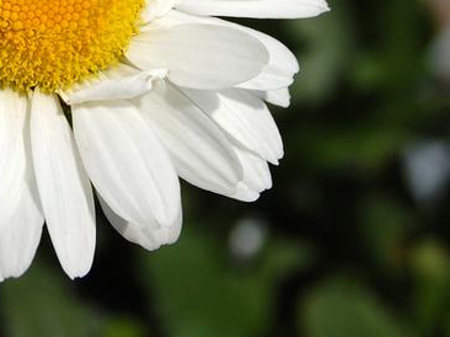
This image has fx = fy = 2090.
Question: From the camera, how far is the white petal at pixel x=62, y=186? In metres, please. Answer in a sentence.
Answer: The z-distance from the camera to the white petal at pixel x=62, y=186 is 0.20 metres.

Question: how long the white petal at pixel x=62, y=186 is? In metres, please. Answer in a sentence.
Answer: The maximum extent of the white petal at pixel x=62, y=186 is roughly 0.02 metres.

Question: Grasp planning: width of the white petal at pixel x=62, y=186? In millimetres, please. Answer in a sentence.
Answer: A gripper closing on the white petal at pixel x=62, y=186 needs an opening of about 5 millimetres.

